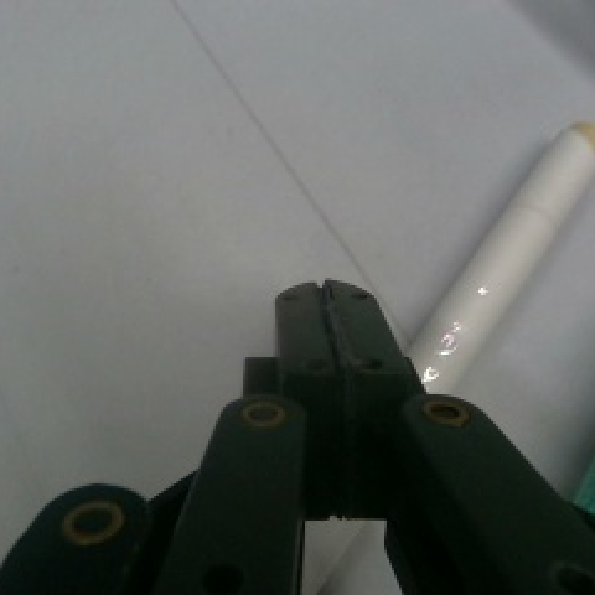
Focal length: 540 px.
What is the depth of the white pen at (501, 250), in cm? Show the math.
Real span ≈ 1.3 cm
Edge pixels: (483, 238), (531, 270)
Span in pixels = √((531 − 483)² + (270 − 238)²) = 58 px
Distance = focal length × real span / span in pixels = 540 × 1.3 / 58 = 12.1 cm
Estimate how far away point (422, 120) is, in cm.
14.5
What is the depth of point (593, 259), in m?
0.129
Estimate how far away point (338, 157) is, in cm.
14.4
